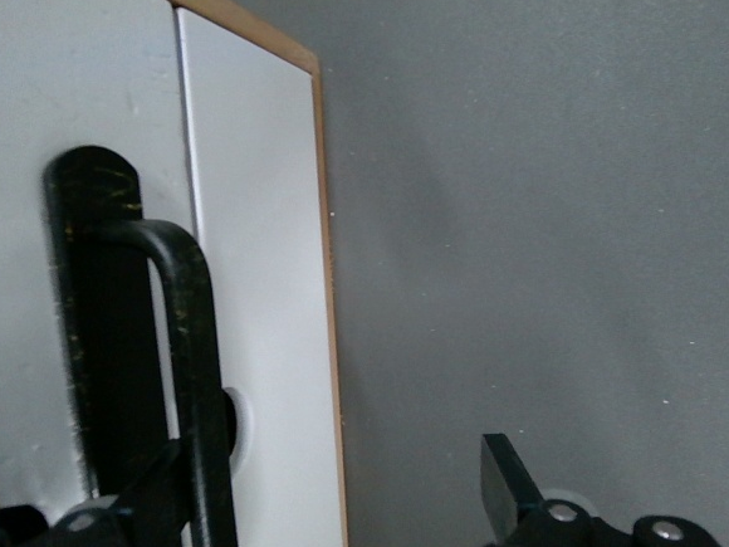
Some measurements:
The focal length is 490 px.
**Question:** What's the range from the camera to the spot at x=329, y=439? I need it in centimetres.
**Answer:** 29.1 cm.

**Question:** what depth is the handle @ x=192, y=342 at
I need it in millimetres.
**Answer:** Roughly 130 mm from the viewpoint.

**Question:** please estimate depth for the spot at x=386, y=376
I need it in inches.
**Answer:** Somewhere near 11.5 in.

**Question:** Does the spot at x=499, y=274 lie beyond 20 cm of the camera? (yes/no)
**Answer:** Yes.

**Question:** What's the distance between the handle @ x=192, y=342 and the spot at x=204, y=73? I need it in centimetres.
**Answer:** They're about 10.9 cm apart.

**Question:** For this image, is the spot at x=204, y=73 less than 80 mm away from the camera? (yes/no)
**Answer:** No.

